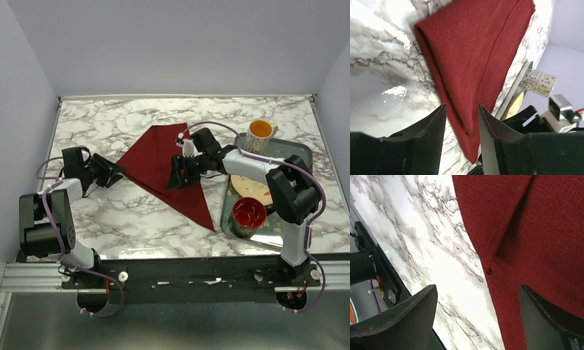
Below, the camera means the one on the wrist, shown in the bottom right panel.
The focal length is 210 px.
point x=423, y=330 distance to camera - 0.120 metres
more distant: point x=477, y=294 or point x=440, y=326 - point x=440, y=326
true distance point x=548, y=347 to the napkin at x=570, y=213 - 0.097 metres
distance to point x=405, y=210 minus distance to point x=571, y=205 - 0.176 metres
Euclidean distance point x=423, y=330 to point x=571, y=205 - 0.123 metres
true distance point x=405, y=210 to point x=477, y=294 - 0.166 metres
the napkin at x=570, y=213 observed depth - 0.137 metres
